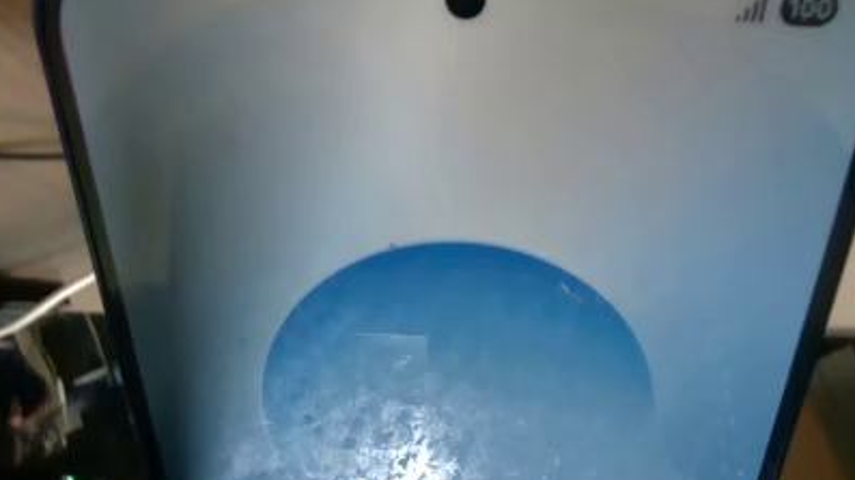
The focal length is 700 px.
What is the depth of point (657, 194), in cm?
6.8
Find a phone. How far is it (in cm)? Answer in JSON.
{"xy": [470, 158], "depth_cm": 6.7}
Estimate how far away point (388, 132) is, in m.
0.07
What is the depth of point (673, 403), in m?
0.08
